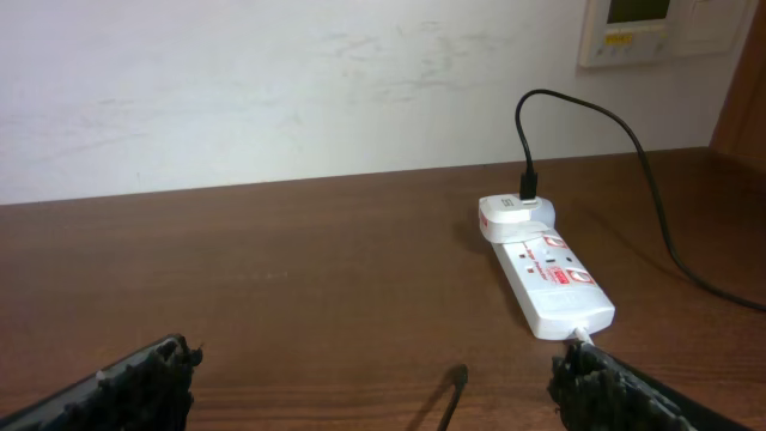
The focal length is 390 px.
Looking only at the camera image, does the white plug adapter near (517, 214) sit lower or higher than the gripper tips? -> Higher
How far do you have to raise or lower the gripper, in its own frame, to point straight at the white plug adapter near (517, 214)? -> Down by 8.5 cm
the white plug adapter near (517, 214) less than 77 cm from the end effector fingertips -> Yep
